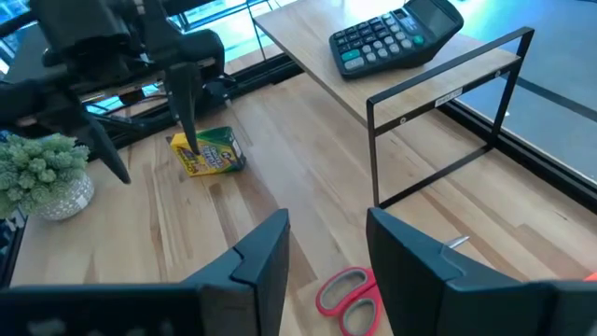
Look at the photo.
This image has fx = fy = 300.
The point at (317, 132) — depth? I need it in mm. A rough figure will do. 544 mm
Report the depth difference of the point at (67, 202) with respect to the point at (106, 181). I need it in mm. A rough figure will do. -75 mm
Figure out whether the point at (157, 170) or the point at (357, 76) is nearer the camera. The point at (357, 76)
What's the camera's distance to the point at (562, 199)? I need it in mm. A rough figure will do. 373 mm
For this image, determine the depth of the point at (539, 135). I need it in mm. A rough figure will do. 1565 mm
